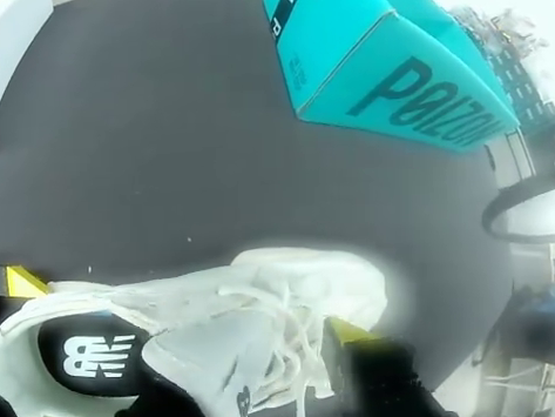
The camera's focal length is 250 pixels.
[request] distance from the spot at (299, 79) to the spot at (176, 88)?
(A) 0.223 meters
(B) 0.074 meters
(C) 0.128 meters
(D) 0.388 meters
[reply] (C)
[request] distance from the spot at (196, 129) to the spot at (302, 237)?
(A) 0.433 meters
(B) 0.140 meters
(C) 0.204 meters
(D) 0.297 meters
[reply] (B)
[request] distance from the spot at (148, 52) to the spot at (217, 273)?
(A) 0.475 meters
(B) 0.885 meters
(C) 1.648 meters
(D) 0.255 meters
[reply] (D)
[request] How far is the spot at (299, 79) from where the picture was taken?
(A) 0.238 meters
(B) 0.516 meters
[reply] (A)
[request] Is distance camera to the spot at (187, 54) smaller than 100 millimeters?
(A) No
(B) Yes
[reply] (A)
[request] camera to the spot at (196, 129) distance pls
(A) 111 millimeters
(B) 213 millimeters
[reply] (B)
